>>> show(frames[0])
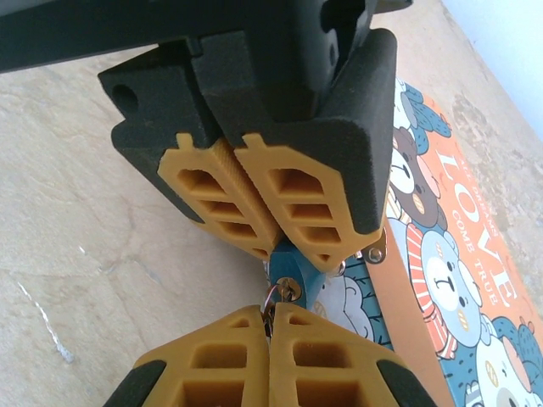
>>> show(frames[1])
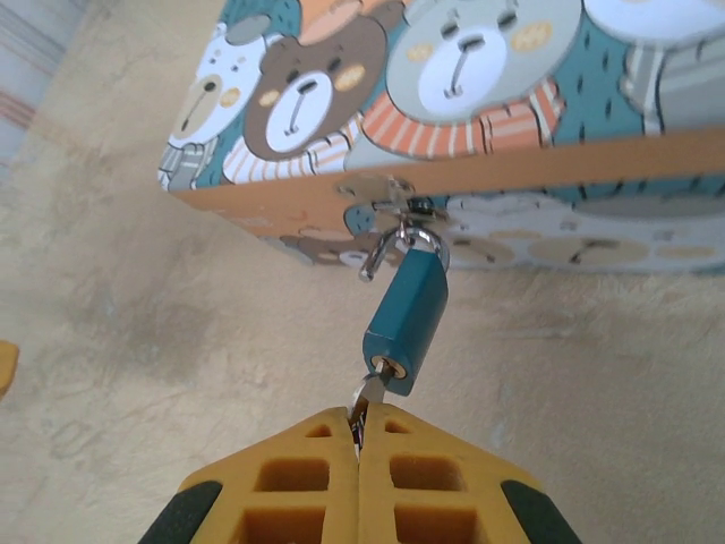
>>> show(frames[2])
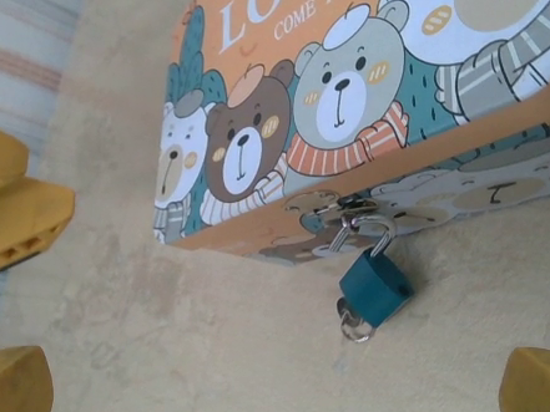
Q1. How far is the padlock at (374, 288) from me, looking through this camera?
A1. 0.188 m

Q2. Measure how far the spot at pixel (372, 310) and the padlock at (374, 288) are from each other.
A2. 0.009 m

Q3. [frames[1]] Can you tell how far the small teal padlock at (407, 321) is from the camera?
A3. 0.096 m

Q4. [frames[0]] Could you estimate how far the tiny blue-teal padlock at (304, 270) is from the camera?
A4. 0.099 m

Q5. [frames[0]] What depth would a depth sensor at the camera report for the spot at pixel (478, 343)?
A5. 0.133 m

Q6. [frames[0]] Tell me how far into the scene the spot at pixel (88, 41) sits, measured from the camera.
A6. 0.054 m

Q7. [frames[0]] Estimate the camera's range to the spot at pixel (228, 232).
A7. 0.099 m

